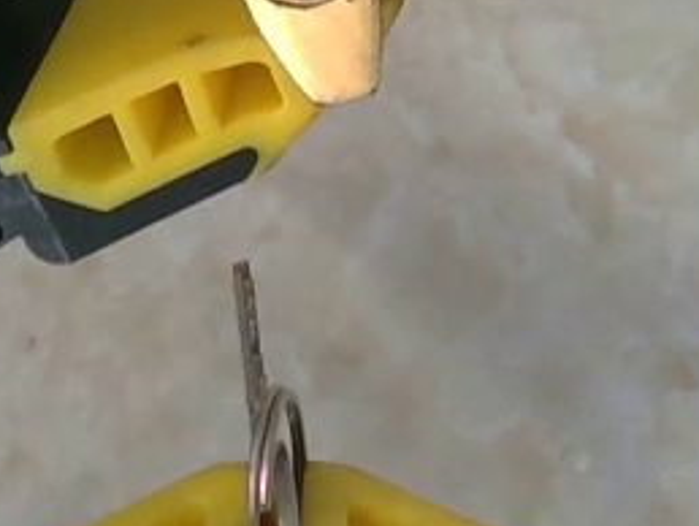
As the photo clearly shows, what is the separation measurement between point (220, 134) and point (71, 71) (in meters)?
0.025

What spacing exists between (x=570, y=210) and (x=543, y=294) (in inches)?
1.19

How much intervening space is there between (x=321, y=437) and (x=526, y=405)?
0.075 m

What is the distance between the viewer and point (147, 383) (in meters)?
0.429

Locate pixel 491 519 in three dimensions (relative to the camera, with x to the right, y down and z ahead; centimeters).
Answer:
(4.1, 7.5, 33.3)

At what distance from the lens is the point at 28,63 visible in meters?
0.167

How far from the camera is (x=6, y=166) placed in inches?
6.04

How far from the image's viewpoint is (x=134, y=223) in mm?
165

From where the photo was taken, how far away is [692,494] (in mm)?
307

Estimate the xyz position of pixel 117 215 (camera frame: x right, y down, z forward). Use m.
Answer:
(-0.036, -0.007, 0.163)

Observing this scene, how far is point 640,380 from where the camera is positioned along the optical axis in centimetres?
32.6

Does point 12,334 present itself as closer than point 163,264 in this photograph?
No

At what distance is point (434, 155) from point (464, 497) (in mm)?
125

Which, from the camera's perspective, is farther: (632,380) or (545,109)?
(545,109)

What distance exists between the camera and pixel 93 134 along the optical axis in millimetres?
161

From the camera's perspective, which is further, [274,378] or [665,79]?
[274,378]

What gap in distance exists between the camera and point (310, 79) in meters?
0.141
